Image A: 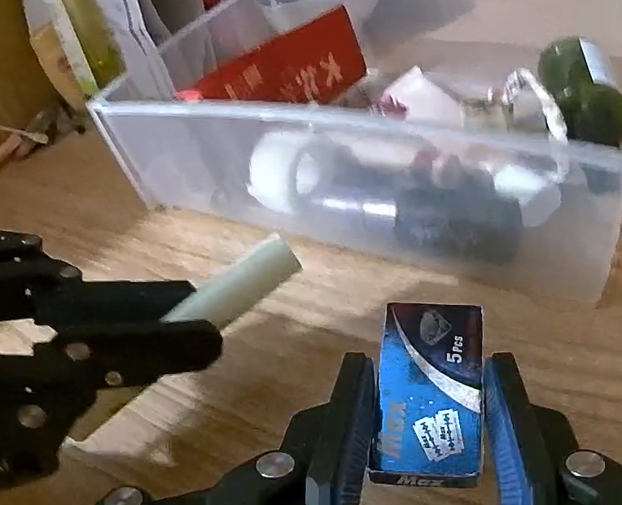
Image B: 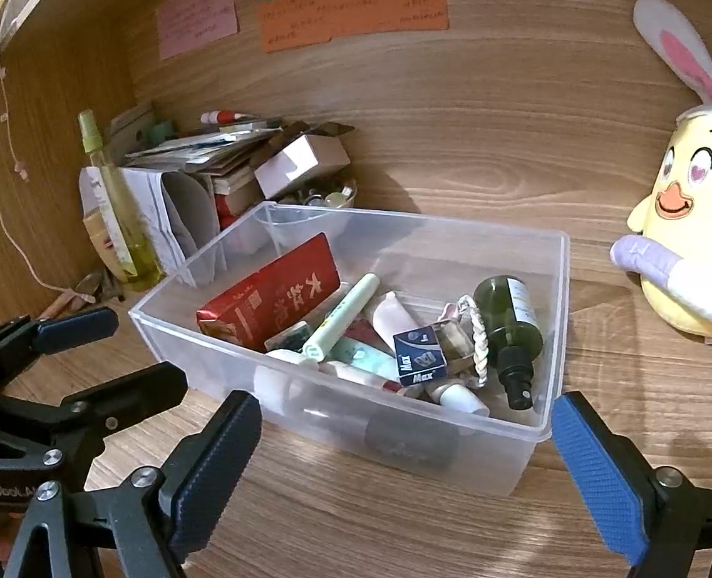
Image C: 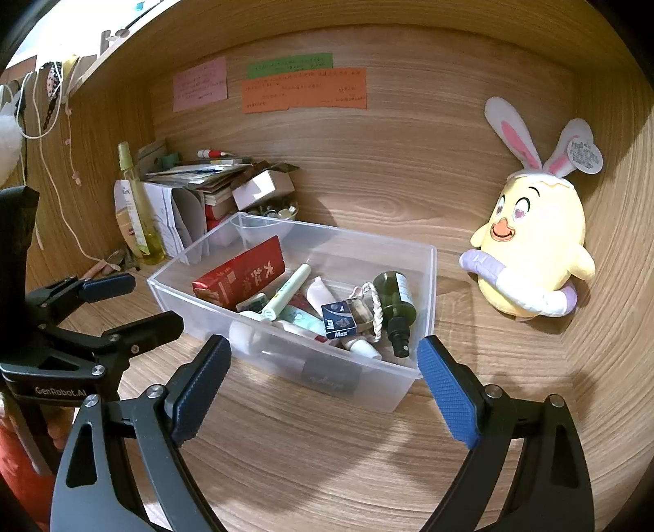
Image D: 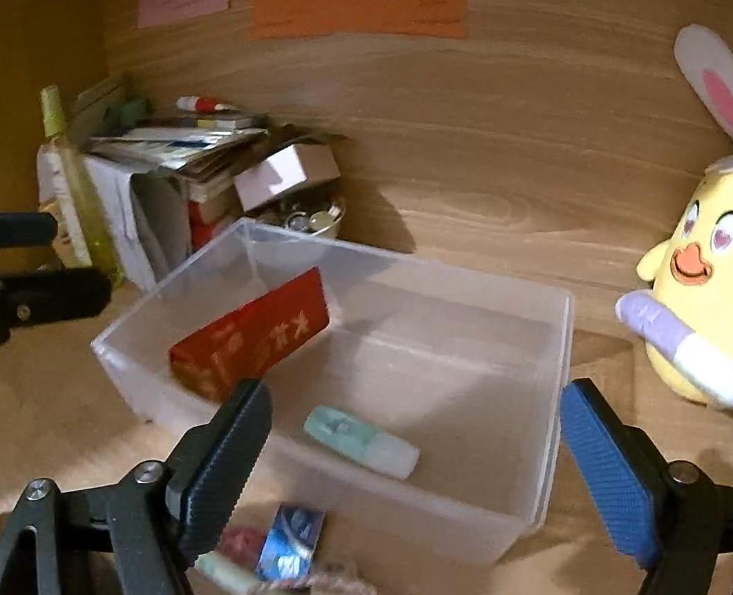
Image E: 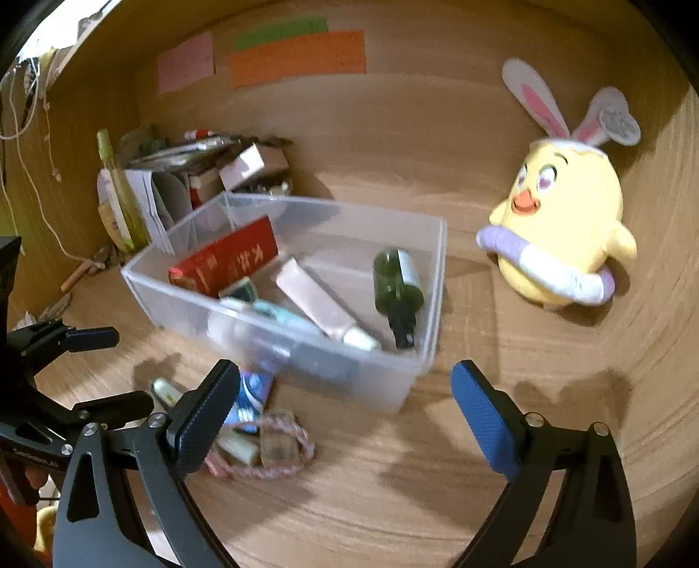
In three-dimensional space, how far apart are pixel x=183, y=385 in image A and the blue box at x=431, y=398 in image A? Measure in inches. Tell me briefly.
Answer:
Roughly 4.8 in in a straight line.
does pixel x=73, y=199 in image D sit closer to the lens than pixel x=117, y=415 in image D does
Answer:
no
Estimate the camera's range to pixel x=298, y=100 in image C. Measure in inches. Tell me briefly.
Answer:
It's roughly 12.5 in from the lens.
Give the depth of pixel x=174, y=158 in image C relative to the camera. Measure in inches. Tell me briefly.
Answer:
16.7 in or so.
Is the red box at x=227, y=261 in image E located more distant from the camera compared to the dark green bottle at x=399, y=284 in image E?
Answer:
yes
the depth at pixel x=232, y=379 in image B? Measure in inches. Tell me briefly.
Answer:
Depth: 8.6 in.
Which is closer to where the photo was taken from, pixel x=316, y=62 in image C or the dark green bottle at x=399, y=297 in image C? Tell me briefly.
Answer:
The dark green bottle at x=399, y=297 in image C, by the look of it.
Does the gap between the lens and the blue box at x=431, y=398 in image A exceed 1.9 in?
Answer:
yes
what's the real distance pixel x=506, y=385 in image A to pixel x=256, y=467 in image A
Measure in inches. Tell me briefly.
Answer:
About 2.1 in.
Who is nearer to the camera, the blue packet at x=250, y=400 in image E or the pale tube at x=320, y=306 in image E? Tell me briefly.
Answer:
the blue packet
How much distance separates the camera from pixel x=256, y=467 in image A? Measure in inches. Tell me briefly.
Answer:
Estimated at 3.2 in.
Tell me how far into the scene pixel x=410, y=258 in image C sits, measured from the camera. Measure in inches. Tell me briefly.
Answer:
10.5 in.
